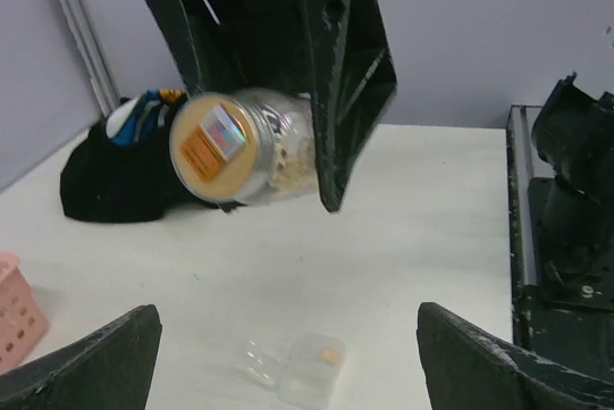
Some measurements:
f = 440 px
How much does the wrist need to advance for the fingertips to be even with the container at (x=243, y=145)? ~5.1cm
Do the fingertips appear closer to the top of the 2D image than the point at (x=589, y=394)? Yep
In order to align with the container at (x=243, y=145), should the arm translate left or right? Left
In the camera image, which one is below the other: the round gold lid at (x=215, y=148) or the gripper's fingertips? The gripper's fingertips
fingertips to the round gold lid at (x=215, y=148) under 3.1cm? Nope
